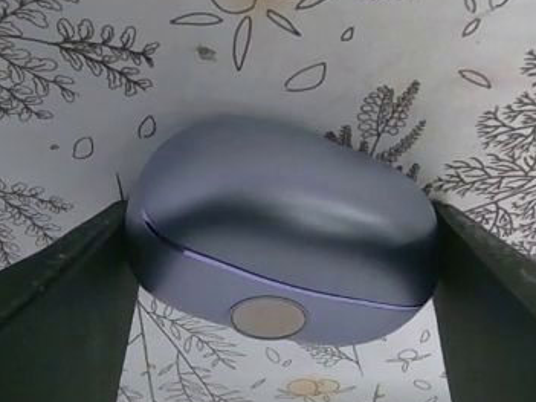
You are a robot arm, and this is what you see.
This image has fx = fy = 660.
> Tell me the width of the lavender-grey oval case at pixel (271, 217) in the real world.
Approx. 4.2 cm
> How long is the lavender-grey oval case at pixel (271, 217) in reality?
Approx. 5.9 cm
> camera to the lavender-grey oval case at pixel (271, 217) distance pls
Approx. 11.4 cm
